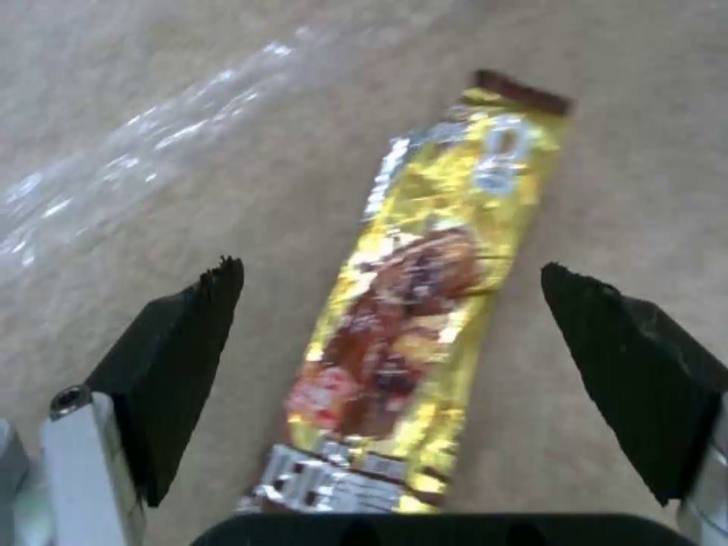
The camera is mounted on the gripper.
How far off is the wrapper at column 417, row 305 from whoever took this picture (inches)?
7.0 inches

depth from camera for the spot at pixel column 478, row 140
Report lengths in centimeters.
20.0 centimeters

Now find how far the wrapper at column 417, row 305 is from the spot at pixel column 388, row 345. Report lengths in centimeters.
2.0 centimeters

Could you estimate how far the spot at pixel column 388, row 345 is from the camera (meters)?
0.173 meters

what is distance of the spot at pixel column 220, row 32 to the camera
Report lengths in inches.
10.4 inches

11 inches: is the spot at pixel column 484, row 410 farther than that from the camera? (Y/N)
N

